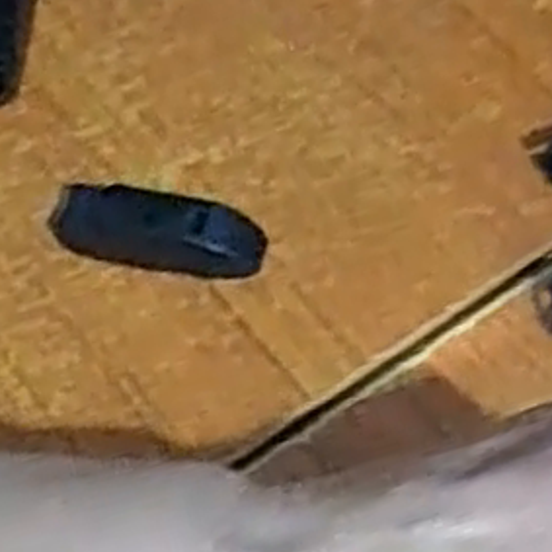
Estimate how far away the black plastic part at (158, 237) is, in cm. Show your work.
Endpoints: (50, 216), (267, 250)
Physical size ~ 6.1 cm
Size in the image = sqrt((267 - 50)**2 + (250 - 216)**2) = 220 px
Focal length ~ 1360 px
Depth = focal length * physical size / size in the image = 1360 * 6.1 / 220 = 37.7 cm
